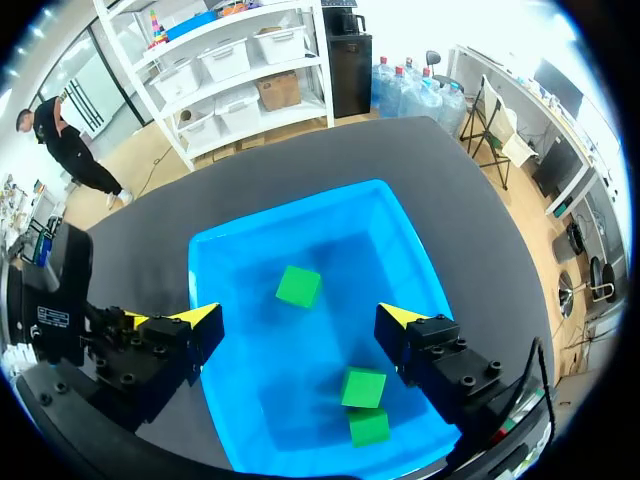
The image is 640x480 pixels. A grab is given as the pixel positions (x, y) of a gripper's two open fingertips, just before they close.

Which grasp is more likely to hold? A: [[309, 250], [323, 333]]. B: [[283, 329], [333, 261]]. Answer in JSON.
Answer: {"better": "B", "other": "blocked"}

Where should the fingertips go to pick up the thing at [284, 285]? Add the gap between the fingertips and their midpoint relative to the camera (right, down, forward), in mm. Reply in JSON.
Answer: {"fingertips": [[277, 282], [330, 300]], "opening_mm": 52, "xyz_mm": [-4, 52, 187]}

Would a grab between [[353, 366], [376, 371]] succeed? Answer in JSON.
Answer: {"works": false, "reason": "too_narrow"}

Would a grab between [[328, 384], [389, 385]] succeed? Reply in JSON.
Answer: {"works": true}

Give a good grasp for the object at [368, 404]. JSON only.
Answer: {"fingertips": [[331, 378], [389, 385]]}

